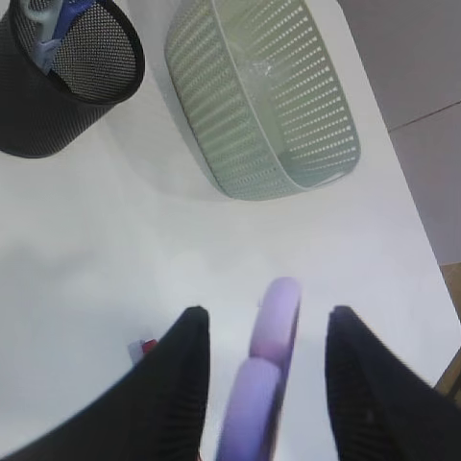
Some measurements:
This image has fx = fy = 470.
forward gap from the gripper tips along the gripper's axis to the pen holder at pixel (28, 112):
192 mm.
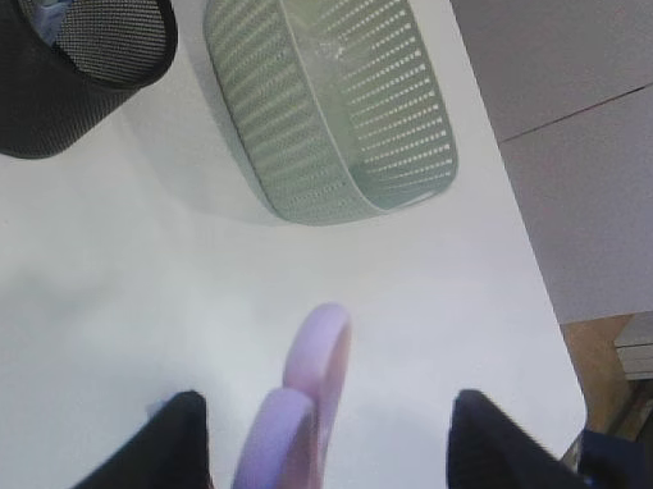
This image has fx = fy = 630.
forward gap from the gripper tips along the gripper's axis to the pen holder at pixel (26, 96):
206 mm.
